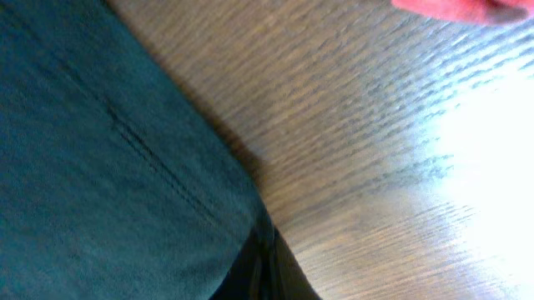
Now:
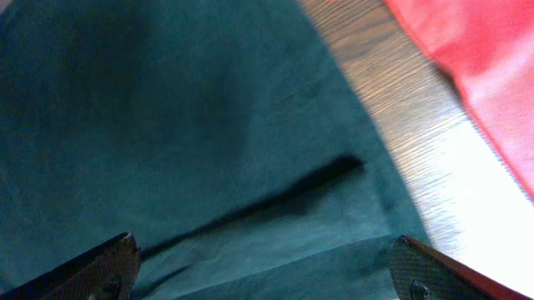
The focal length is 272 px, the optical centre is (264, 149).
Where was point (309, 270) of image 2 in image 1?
out of view
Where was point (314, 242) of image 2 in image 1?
out of view
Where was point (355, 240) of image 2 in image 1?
out of view
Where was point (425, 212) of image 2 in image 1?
out of view
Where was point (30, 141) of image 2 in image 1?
out of view
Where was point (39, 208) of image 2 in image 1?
out of view
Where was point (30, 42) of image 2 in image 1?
out of view
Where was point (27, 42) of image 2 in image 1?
out of view
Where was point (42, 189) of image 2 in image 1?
out of view
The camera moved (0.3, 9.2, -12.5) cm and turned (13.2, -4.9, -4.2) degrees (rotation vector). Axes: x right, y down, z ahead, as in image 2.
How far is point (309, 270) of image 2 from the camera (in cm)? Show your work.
In image 1: out of view, so can't triangulate
Estimated depth ≈ 23.0 cm
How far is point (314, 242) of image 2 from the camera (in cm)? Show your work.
In image 1: out of view, so can't triangulate
Estimated depth ≈ 22.4 cm
